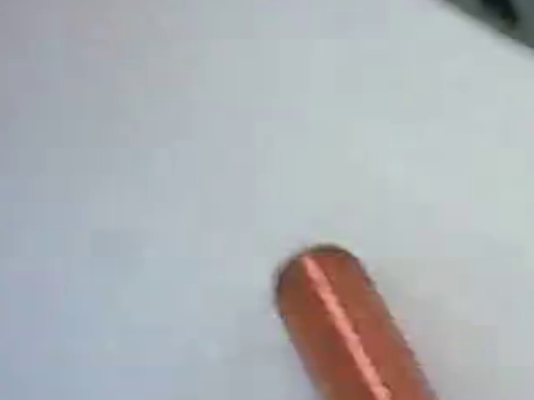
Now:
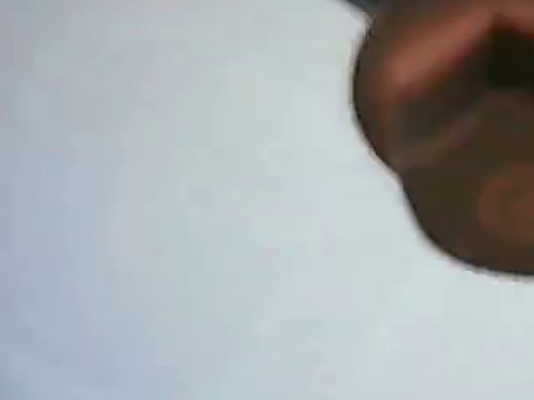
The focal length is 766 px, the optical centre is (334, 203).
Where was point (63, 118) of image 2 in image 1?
out of view
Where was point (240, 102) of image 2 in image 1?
out of view
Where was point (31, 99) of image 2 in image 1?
out of view
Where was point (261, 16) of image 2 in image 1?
out of view
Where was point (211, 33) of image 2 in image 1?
out of view
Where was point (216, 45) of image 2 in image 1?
out of view
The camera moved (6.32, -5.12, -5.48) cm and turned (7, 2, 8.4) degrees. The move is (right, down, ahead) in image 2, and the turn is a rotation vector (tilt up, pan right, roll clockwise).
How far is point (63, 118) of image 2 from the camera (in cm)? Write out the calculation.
Match in image 1: out of view, so can't triangulate
Estimated depth ≈ 21.8 cm
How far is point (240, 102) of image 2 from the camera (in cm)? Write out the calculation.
Match in image 1: out of view, so can't triangulate
Estimated depth ≈ 22.2 cm
